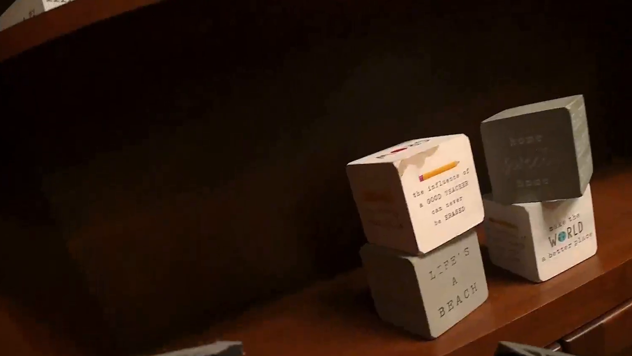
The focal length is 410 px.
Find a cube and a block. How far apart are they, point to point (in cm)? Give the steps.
Cube: at (424, 293), depth ≈ 32.0 cm
Block: at (417, 192), depth ≈ 30.0 cm
Offset across the image ≈ 7.8 cm
Depth offset = 32.0 − 30.0 = 2.0 cm
Straight-line distance = √(offset across the image² + depth offset²) = √(7.8² + 2.0²) = 8.1 cm
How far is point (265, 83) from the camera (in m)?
0.50
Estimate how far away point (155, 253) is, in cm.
50.4
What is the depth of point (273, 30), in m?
0.38
